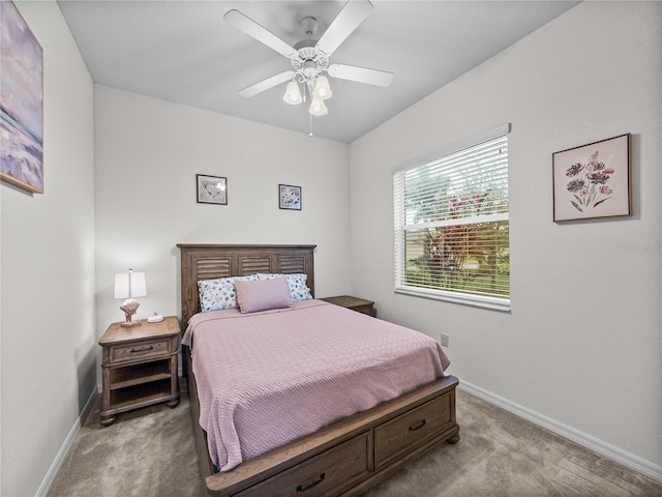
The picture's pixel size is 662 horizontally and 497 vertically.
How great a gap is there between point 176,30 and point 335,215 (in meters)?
2.52

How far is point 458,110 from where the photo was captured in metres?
2.51

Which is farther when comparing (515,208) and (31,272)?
(515,208)

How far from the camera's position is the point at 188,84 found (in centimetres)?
254

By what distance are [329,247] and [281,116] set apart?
172cm

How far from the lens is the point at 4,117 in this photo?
1.12m

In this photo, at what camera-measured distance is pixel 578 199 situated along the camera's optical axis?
178cm

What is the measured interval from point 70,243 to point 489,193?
3.17 m

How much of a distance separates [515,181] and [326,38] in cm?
167

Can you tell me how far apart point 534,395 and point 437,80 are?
2.68 metres

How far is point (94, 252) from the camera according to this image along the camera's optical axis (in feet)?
8.29

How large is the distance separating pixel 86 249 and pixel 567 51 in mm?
3788

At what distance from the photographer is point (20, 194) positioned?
1275 millimetres

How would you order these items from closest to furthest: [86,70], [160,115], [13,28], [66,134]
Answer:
1. [13,28]
2. [66,134]
3. [86,70]
4. [160,115]

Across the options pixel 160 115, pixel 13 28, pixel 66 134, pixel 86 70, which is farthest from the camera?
pixel 160 115

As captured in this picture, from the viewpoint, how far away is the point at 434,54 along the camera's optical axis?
7.17ft

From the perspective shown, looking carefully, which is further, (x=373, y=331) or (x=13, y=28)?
(x=373, y=331)

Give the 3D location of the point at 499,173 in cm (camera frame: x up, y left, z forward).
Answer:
(61, -136, 227)

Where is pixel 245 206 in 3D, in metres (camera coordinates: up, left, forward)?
(0.49, 0.99, 3.26)

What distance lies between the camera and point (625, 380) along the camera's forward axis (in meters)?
1.61

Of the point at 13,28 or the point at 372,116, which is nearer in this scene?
the point at 13,28

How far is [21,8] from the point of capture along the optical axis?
131 centimetres

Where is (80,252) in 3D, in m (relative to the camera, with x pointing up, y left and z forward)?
(-0.03, 1.90, 2.12)
